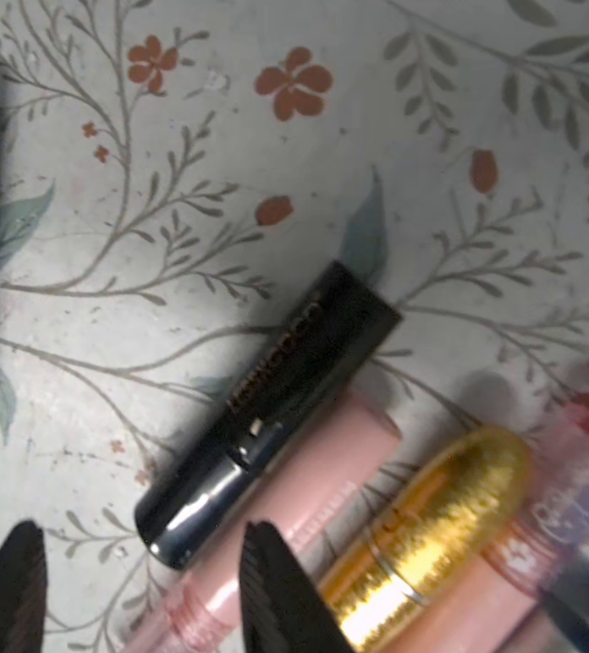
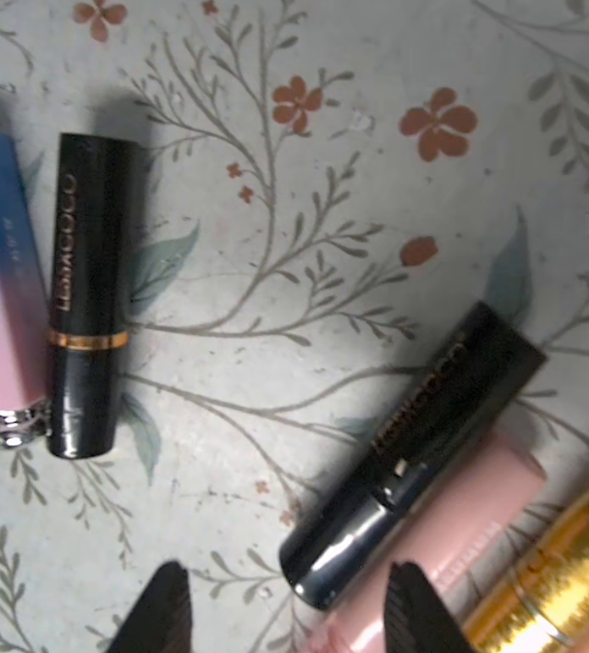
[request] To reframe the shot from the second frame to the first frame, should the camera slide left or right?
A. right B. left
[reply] A
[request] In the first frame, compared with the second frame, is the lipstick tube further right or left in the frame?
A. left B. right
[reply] A
